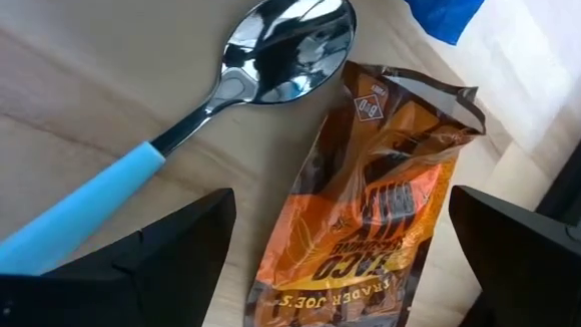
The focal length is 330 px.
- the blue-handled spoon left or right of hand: left
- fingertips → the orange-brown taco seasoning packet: 8 mm
